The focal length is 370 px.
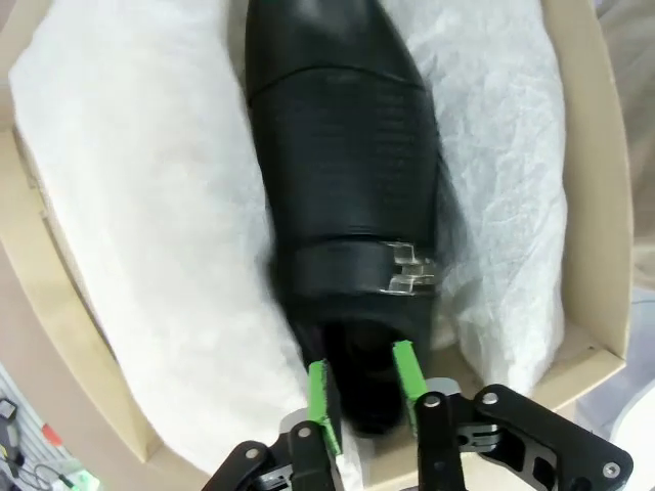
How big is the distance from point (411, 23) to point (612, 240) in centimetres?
17.2

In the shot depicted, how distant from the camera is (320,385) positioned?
0.393ft

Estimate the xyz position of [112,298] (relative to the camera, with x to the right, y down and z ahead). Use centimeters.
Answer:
(-13.4, 2.8, 20.0)

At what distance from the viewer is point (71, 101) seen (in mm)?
161

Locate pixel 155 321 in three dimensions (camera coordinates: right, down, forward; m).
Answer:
(-0.100, 0.040, 0.194)

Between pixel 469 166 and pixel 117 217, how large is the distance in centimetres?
18.7

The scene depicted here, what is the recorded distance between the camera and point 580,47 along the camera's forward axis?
145 millimetres

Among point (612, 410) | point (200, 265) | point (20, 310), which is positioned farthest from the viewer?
point (612, 410)

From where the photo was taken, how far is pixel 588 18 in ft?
0.422

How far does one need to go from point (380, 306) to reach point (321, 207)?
0.154ft

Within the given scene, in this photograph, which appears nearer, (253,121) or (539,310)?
(253,121)

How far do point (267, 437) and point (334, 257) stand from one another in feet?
0.411

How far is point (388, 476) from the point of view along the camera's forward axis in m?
0.198

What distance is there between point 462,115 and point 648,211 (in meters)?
0.290

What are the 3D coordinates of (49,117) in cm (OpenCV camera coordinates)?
(-16.9, -8.1, 16.8)

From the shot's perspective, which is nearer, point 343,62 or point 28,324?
point 343,62

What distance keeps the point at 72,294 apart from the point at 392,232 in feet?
0.890

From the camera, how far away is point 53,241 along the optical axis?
0.248m

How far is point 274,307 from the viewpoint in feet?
0.559

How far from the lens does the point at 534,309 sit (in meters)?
0.197

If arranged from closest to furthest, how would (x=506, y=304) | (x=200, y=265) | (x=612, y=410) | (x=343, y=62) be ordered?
(x=343, y=62), (x=200, y=265), (x=506, y=304), (x=612, y=410)

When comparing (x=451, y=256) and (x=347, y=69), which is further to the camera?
(x=451, y=256)

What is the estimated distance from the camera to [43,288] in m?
0.237
